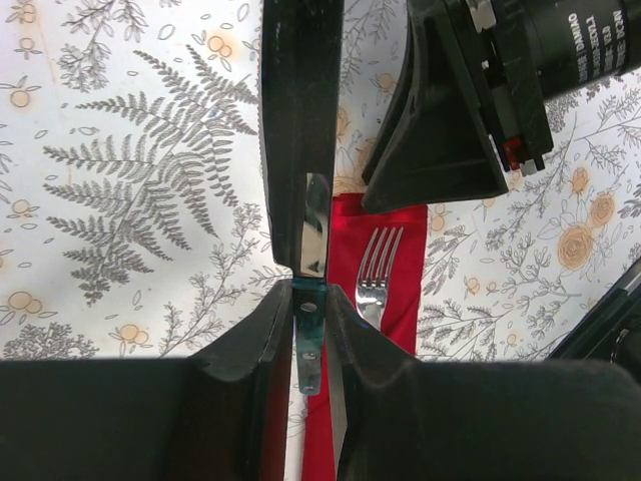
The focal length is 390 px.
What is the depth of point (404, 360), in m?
0.076
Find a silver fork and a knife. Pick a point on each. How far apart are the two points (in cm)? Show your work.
Silver fork: at (373, 281), depth ≈ 26.9 cm
Knife: at (301, 29), depth ≈ 8.8 cm
Difference in the image plane ≈ 8.6 cm
Depth difference = 26.9 - 8.8 = 18.1 cm
Distance = √(difference in the image plane² + depth difference²) = √(8.6² + 18.1²) = 20.0 cm
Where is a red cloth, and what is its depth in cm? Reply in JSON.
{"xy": [353, 225], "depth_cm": 26.1}
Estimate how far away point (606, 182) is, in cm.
33.4
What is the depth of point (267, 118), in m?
0.103
